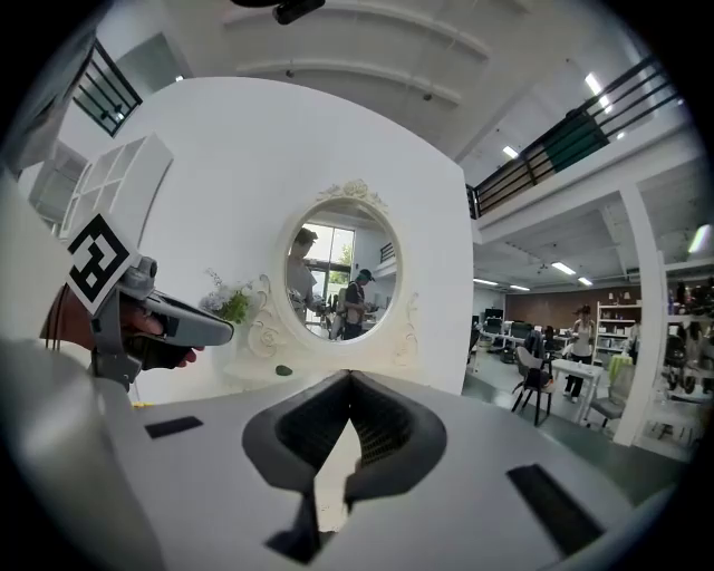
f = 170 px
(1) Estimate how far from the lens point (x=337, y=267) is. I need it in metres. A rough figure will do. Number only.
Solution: 0.65
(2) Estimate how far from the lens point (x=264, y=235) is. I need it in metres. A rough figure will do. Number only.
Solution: 0.56
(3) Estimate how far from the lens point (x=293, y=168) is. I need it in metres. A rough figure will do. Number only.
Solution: 0.59
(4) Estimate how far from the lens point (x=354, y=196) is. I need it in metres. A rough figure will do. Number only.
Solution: 0.63
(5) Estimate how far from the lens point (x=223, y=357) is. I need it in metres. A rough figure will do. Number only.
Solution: 0.46
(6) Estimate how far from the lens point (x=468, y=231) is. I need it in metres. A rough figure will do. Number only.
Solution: 0.79
